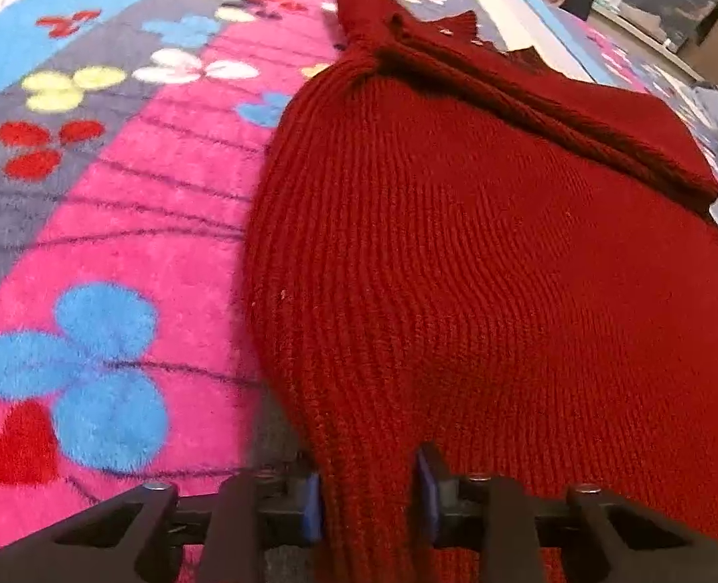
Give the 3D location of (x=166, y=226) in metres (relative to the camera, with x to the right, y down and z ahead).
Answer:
(-0.084, -0.029, 0.207)

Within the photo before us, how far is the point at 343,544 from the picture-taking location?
12.3cm

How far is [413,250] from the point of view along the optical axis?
0.227 m

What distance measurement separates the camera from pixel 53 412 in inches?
5.49

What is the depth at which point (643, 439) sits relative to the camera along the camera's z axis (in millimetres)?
200

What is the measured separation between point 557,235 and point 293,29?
0.304 m

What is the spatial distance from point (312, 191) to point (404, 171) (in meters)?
0.072

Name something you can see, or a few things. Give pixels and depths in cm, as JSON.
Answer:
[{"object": "fleece blanket", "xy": [75, 259], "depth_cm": 17.9}]

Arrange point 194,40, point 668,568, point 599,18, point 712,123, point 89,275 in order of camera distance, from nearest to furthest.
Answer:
point 668,568 → point 89,275 → point 194,40 → point 712,123 → point 599,18

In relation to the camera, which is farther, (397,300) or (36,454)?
(397,300)

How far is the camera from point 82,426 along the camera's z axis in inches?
5.56

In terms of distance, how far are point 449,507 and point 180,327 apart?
0.123m

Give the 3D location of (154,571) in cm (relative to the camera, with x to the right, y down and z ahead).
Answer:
(-3.5, 4.6, 6.8)

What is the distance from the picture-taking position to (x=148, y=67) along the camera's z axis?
29.1cm

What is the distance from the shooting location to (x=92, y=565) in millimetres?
58

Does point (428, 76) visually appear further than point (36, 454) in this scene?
Yes

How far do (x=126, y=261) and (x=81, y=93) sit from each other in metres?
0.144

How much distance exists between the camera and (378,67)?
35.4cm
